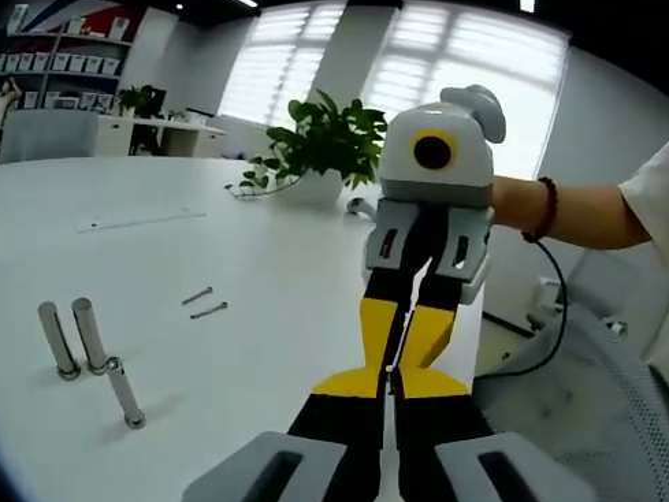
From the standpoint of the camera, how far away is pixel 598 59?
1.241 metres

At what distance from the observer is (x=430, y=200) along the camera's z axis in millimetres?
185

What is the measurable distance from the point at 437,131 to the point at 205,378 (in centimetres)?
26.4

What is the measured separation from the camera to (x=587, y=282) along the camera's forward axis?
1.436 m

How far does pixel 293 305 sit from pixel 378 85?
8.804ft

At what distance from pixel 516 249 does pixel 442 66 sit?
177.0 centimetres

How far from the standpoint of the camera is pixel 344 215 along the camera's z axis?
35.46 inches

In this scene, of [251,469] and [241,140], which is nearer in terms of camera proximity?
[251,469]

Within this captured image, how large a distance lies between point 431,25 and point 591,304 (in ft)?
9.341

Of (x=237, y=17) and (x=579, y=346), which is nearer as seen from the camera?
(x=579, y=346)

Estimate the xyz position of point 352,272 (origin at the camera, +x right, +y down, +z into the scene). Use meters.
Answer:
(0.032, 0.040, 0.528)

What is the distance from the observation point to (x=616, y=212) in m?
0.220

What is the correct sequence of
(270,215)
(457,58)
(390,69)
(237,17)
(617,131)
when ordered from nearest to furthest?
(270,215)
(617,131)
(457,58)
(390,69)
(237,17)

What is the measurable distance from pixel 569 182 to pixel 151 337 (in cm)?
251.7

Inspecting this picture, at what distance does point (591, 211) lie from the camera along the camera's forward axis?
231 mm

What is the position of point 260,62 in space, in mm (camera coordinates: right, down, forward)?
(-1111, -2496, 3230)

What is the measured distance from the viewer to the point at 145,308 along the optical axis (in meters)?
0.272

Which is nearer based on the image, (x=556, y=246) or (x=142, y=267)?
(x=142, y=267)

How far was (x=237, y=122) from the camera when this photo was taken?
11.256ft

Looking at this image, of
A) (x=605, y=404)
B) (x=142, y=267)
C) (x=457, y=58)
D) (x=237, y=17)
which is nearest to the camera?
(x=605, y=404)

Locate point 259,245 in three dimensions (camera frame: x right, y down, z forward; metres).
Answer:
(-0.139, -0.009, 0.520)

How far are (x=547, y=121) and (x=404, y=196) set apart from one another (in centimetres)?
246.4

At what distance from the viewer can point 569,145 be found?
159.9 centimetres
